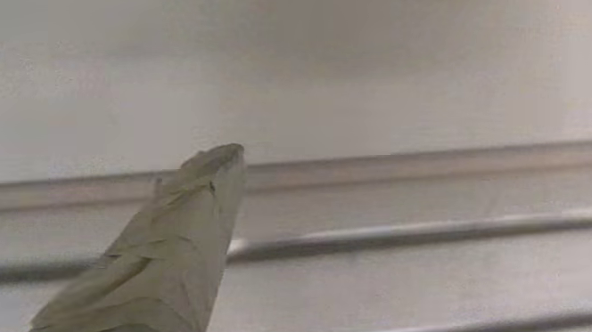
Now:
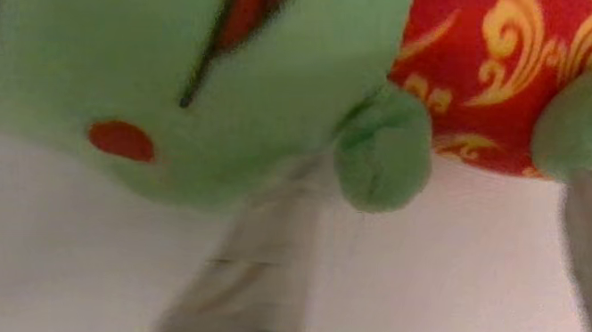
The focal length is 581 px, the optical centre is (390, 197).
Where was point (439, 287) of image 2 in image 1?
out of view
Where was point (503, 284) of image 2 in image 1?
out of view
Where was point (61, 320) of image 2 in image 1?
out of view
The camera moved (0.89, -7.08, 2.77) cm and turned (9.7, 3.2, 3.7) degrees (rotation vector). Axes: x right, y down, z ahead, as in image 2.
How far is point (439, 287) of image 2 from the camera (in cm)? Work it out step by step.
Match in image 1: out of view, so can't triangulate
Depth ≈ 17.2 cm
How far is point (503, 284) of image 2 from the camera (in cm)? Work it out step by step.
Match in image 1: out of view, so can't triangulate
Depth ≈ 17.7 cm
